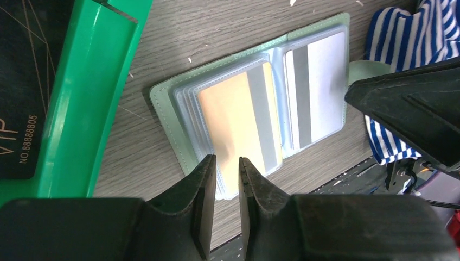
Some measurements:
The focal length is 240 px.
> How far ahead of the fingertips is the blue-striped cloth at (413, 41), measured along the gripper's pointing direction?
0.09 m
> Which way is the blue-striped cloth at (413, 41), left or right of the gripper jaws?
right
